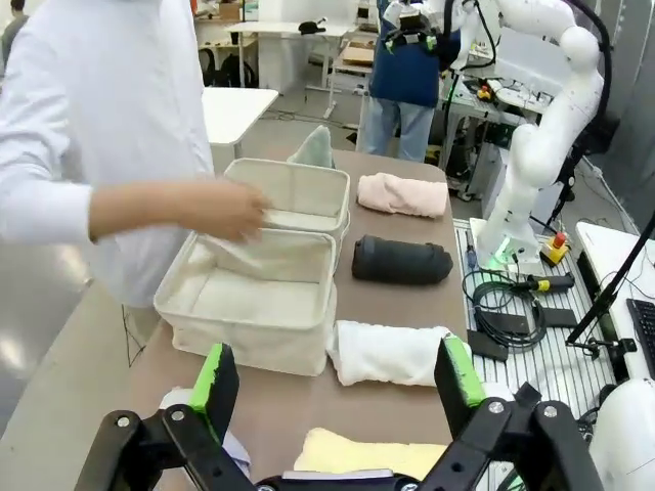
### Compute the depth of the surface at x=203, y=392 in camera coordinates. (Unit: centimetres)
11

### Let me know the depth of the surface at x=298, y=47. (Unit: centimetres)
393

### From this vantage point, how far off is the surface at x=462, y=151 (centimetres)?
269

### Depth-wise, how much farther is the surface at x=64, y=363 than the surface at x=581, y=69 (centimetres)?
74

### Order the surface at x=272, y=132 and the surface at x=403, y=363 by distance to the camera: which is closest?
surface at x=403, y=363

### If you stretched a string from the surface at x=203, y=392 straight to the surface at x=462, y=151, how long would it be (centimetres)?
292

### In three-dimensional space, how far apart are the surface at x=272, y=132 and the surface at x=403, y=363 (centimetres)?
304

